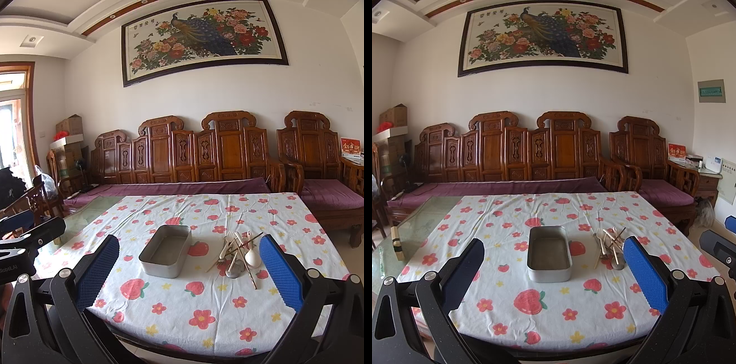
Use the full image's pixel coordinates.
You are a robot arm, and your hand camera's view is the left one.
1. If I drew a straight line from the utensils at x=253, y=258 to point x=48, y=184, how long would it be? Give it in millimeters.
They're about 2210 millimeters apart.
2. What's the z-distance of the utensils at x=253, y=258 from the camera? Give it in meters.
That's 0.436 meters.
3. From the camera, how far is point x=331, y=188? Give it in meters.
Around 0.985 meters.
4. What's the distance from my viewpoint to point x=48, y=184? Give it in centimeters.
164.5 centimeters or so.
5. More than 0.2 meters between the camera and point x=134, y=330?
yes
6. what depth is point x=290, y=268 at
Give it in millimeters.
About 67 millimeters from the camera.
